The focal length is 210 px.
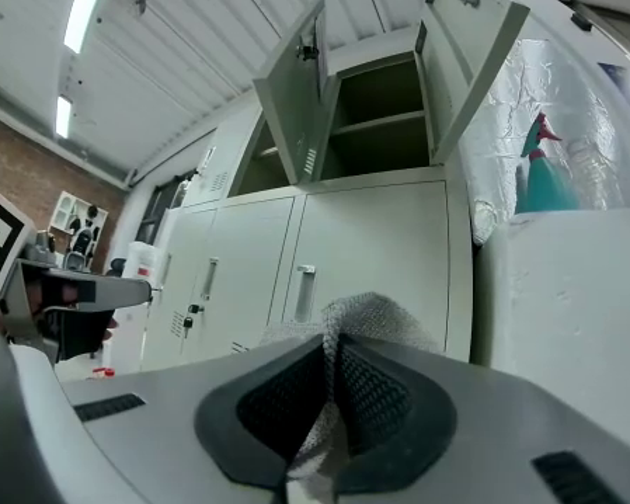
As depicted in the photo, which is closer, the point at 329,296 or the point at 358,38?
the point at 329,296

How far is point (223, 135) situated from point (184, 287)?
24.31 inches

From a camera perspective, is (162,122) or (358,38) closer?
(358,38)

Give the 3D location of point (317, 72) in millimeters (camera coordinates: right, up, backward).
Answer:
(-3, 427, -405)

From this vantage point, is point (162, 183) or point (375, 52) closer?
point (375, 52)

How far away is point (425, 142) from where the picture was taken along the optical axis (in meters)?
0.465

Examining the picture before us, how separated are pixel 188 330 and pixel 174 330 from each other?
84 mm

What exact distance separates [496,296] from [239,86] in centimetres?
241.3

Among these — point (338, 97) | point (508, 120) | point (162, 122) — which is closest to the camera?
point (508, 120)

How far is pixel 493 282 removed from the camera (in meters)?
0.225

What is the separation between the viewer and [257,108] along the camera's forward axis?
2.316 ft

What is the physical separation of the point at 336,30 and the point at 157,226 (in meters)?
3.346

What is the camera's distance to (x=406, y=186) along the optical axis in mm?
319

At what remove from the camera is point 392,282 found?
0.292 m

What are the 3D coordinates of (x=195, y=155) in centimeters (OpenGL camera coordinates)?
(-158.0, 121.4, -243.2)

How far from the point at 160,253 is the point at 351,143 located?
1969 mm

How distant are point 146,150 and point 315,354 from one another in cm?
427.9

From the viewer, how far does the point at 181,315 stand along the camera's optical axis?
0.550 metres

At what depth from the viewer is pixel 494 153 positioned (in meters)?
0.315

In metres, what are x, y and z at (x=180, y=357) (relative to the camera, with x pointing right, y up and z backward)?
(-0.365, -0.288, -0.510)

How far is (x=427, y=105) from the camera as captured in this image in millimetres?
330

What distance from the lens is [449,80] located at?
22.1 cm

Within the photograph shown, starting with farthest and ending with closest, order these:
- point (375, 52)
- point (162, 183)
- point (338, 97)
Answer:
point (162, 183)
point (375, 52)
point (338, 97)
